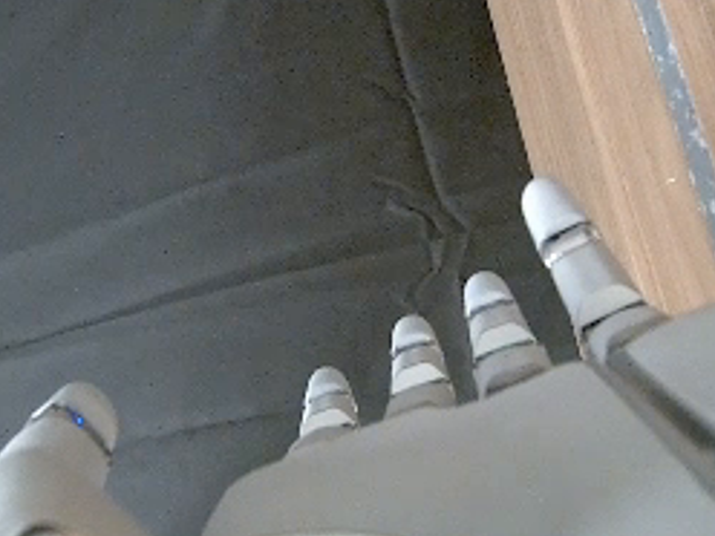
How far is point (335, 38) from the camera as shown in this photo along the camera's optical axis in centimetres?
58.9

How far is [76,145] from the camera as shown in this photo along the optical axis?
59.9 cm

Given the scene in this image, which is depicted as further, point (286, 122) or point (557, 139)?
point (286, 122)

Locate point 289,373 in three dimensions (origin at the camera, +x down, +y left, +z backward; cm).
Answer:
(7.9, 5.7, -52.8)

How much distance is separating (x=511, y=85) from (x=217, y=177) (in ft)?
0.860

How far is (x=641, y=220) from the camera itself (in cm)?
31.9

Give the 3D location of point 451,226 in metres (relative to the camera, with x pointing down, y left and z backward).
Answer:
(-0.033, -0.078, -0.549)

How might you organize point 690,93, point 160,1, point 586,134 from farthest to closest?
point 160,1
point 586,134
point 690,93

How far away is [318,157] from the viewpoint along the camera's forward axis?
0.567 metres

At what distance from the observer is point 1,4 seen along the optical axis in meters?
0.657

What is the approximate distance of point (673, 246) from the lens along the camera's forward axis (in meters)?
0.288

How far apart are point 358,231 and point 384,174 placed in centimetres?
5.3

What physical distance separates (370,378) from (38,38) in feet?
1.529

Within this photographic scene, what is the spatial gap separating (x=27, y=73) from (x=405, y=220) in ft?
1.344

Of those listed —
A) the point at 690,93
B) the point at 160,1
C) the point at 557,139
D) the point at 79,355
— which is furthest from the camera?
the point at 160,1

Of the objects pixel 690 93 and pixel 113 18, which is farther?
pixel 113 18

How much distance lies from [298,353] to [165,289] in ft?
0.427

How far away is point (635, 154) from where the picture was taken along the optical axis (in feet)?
1.013

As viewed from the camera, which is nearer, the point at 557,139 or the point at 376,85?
the point at 557,139

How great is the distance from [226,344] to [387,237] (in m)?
0.160

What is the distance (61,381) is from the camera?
0.545 m

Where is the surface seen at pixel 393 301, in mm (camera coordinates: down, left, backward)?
(25, -28, -537)

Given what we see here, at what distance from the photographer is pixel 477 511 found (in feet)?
0.209
